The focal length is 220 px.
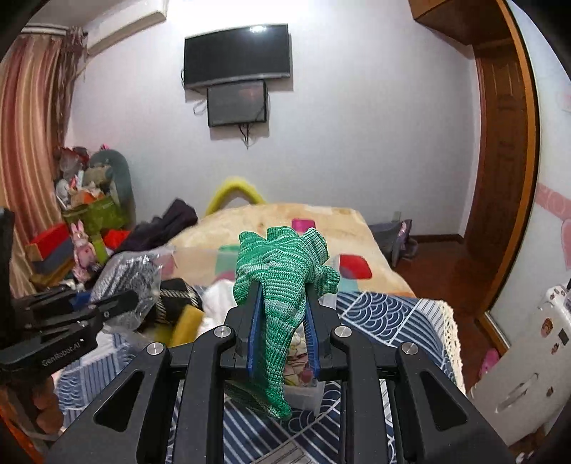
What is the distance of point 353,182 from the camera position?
1.525 meters

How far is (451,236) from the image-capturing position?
171.4 centimetres

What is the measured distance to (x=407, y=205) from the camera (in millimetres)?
1599

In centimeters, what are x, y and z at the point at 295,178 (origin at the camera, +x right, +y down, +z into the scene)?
(11.1, -41.7, 151.9)

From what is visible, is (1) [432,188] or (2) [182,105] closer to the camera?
(2) [182,105]

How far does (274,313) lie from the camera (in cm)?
10.0

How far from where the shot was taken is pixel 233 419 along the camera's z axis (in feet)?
0.519

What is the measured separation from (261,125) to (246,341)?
1506 mm

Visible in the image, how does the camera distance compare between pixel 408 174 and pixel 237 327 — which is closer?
pixel 237 327

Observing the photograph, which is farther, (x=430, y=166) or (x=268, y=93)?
(x=430, y=166)

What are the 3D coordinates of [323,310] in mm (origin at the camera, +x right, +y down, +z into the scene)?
(19, 33, 93)

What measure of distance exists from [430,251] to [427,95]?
1.322m

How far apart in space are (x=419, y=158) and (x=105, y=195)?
8.047 feet

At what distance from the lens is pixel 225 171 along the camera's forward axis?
1.494m

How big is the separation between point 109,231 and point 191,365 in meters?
1.329

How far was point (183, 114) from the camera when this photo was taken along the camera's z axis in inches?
50.72

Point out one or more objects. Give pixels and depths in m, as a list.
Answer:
- green glove [282, 278]: 0.112 m

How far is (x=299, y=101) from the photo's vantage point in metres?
1.274
